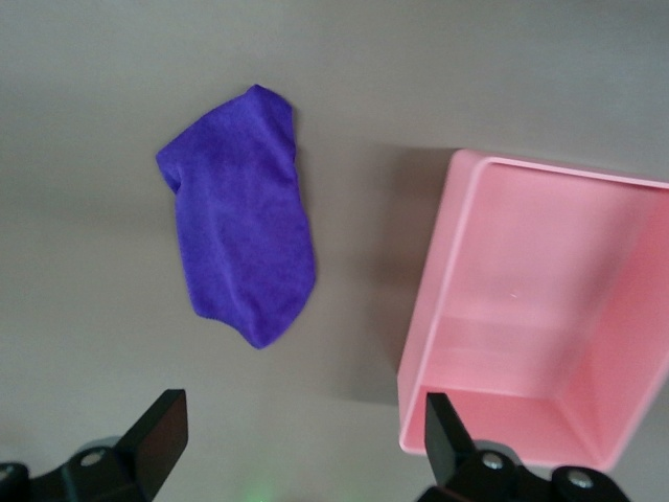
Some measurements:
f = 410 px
1. To blur out the fabric at (228, 172) for privacy, which half of the image can stay sharp, right or left?
right
2. Scanning the photo from its right edge to its left, does the centre come before or after the pink bin at (539, 328)?
after
